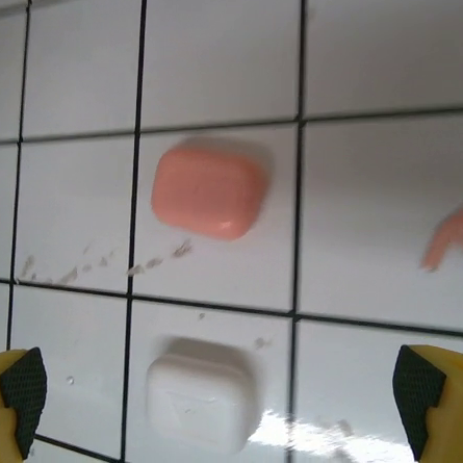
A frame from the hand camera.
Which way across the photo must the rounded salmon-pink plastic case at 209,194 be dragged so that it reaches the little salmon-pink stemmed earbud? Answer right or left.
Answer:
right
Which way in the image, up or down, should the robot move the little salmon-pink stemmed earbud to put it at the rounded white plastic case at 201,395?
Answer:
down
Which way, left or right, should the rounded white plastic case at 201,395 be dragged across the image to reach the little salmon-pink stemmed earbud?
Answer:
right
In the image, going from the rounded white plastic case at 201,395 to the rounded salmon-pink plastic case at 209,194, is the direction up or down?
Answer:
up
